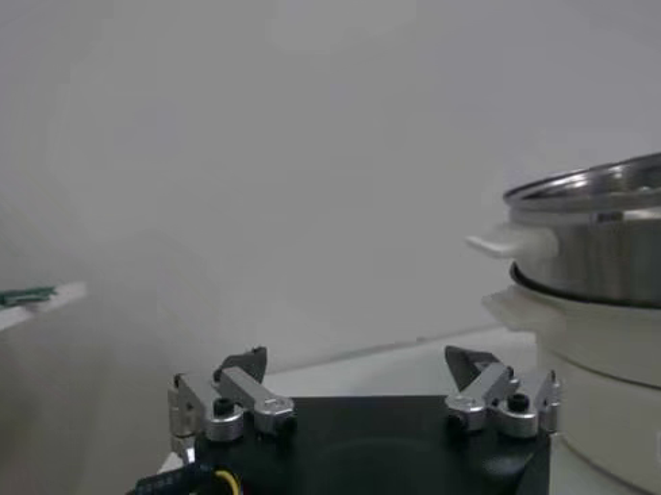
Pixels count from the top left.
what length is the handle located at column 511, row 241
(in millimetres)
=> 71 millimeters
